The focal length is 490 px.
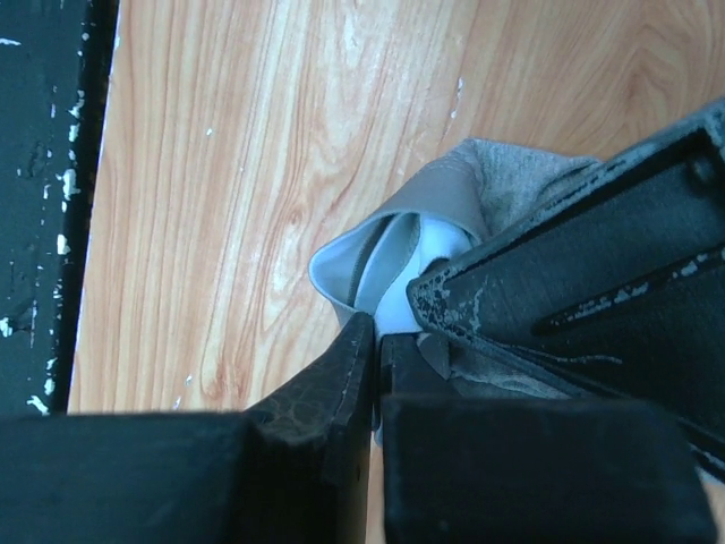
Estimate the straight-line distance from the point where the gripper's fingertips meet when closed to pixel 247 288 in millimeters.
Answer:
57

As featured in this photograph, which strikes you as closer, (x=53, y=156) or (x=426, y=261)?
(x=426, y=261)

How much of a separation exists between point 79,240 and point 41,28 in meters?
0.074

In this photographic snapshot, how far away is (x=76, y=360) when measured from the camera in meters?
0.197

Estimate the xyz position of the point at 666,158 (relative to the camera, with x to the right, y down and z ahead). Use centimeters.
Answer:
(5.6, -2.1, 8.5)

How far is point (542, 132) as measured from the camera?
0.153m

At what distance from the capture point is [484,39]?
0.151 m

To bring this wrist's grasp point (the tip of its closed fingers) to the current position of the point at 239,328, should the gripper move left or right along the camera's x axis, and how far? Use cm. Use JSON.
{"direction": "left", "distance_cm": 5.1}

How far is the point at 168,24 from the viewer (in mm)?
167

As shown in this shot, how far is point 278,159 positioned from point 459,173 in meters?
0.064

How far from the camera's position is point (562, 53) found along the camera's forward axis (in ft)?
0.486

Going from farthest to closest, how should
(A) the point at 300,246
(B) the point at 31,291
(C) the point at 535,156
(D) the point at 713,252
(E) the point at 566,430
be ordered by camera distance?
(B) the point at 31,291 > (A) the point at 300,246 > (C) the point at 535,156 > (D) the point at 713,252 > (E) the point at 566,430

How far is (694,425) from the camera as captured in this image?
0.086m

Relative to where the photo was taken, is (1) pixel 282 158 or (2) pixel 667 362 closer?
(2) pixel 667 362

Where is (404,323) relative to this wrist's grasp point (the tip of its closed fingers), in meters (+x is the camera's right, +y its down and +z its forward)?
(0.006, -0.003, -0.013)

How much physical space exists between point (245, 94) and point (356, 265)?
7.1 centimetres

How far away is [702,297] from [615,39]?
0.326 ft

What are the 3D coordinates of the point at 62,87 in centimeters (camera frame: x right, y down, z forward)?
(-10.5, -6.5, 17.7)

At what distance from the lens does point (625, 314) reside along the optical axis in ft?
0.307

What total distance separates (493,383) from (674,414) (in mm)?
68

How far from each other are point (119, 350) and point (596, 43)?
201 millimetres

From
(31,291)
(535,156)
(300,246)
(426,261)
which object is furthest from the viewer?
(31,291)

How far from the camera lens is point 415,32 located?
0.506 feet

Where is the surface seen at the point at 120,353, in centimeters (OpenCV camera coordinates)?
(-9.2, 3.1, 19.3)

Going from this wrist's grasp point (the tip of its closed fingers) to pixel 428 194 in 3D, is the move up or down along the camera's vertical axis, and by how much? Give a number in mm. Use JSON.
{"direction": "up", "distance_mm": 39}

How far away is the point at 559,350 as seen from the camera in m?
0.105

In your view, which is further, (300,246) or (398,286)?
(300,246)
